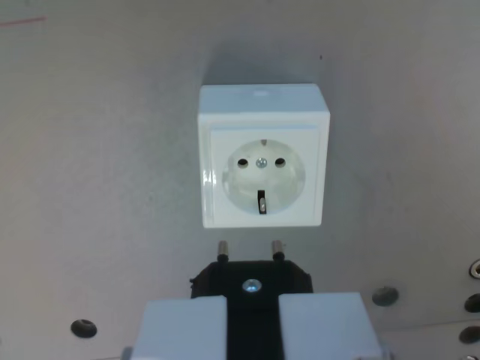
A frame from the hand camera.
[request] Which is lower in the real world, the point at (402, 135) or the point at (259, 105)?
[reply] The point at (402, 135).
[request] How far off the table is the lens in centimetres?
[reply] 24.5 cm.
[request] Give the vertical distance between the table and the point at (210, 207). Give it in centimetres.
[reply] 5.1 cm.
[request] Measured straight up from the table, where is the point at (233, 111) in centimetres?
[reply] 4.4 cm.
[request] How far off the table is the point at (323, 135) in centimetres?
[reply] 4.9 cm.
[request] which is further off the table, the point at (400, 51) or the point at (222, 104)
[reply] The point at (222, 104).
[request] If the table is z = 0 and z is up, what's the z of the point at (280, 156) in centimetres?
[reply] 3.6 cm.
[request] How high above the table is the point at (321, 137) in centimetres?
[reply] 4.9 cm.
